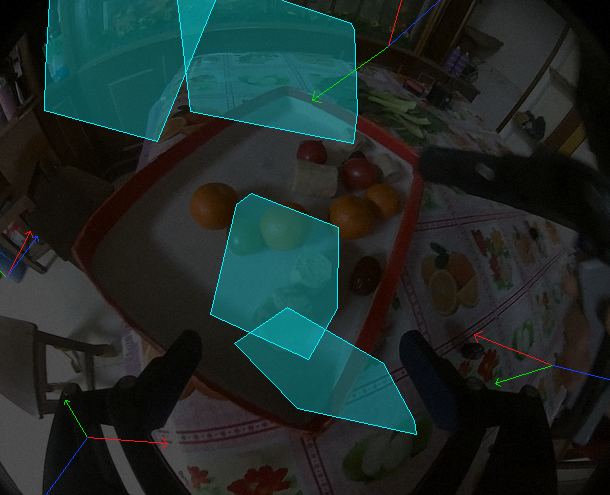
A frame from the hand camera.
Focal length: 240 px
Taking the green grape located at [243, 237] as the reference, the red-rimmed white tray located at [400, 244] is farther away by 1.3 inches.
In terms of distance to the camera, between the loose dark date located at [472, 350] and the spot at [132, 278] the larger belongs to the loose dark date located at [472, 350].
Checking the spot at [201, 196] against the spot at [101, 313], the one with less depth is the spot at [201, 196].
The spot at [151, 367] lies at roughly 2.6 inches from the camera.
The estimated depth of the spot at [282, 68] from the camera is 13.6 inches.
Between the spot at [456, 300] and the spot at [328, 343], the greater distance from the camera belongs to the spot at [456, 300].
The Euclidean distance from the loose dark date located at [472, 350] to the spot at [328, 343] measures 5.6 inches.
